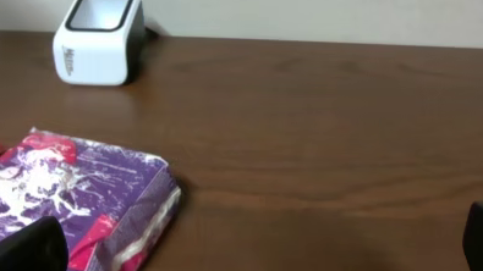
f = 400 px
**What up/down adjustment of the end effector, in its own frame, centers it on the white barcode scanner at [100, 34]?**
Go 4.9 cm down.

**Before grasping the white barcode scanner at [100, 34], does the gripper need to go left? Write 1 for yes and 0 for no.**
1

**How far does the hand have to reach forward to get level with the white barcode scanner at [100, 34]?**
Something like 37.9 cm.

